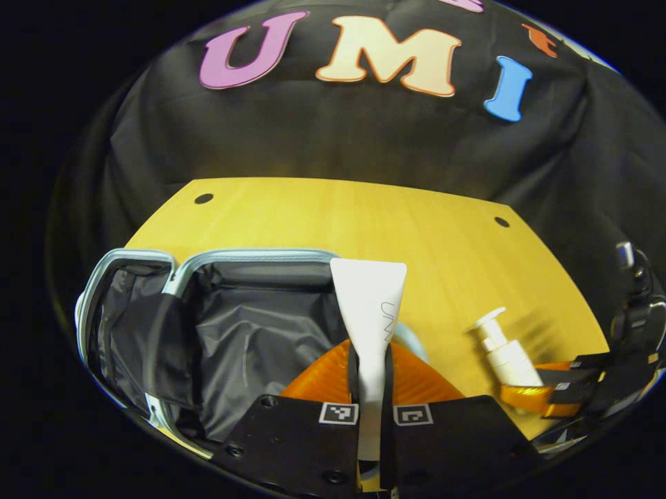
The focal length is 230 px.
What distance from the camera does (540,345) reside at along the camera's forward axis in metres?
0.209

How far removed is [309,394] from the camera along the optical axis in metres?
0.075

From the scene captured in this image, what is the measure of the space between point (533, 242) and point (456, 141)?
0.401 metres

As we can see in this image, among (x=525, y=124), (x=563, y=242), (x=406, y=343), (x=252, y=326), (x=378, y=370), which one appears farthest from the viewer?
(x=563, y=242)

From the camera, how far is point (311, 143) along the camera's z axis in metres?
0.517

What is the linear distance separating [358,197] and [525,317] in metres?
0.475

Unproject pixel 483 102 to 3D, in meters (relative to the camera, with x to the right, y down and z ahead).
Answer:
(0.384, -0.479, 0.378)

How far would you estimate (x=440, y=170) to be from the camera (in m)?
0.568

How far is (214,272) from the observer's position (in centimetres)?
26.8

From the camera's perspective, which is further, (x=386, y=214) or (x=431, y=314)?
(x=386, y=214)

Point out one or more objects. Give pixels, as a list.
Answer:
- flat white tube (371, 305)
- suitcase (141, 267)

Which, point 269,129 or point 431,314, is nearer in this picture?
point 431,314

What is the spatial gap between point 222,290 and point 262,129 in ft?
1.493

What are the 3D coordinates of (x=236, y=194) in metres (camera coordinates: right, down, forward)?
(-0.258, -0.161, 0.528)

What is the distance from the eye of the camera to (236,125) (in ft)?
1.508

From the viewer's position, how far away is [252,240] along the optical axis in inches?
15.56

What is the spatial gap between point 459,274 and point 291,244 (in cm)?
30.5

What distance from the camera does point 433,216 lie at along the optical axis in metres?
0.483
